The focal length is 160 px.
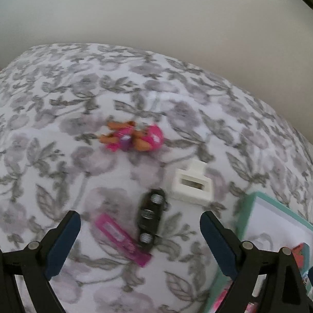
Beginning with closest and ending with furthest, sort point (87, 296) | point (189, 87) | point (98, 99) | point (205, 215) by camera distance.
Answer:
point (205, 215)
point (87, 296)
point (98, 99)
point (189, 87)

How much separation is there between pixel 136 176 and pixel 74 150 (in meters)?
0.10

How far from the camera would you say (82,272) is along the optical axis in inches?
5.48

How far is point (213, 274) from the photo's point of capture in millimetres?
158

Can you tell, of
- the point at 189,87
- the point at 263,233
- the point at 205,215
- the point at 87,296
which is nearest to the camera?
the point at 205,215

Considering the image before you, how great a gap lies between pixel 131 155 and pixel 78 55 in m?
0.36

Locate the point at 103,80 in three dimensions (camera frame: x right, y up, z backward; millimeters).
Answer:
(-105, 160, -289)

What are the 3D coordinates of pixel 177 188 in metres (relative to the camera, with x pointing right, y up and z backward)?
(0.024, -0.036, -0.176)

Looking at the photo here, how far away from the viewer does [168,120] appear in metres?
0.25

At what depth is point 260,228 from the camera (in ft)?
0.62

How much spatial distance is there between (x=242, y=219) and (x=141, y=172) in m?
0.16

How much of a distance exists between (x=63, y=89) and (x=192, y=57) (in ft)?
1.09

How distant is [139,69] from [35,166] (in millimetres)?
286

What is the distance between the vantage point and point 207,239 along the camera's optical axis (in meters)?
0.10

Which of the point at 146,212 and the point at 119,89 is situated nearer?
the point at 146,212

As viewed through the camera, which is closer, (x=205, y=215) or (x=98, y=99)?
(x=205, y=215)

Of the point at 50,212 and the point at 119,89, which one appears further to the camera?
the point at 119,89

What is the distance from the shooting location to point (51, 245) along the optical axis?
0.06 metres

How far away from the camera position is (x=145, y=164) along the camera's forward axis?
0.707 ft

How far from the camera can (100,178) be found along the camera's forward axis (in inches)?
7.83

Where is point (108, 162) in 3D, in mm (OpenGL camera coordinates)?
(-66, -9, -210)

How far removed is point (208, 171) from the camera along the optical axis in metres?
0.22

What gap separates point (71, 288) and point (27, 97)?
388mm
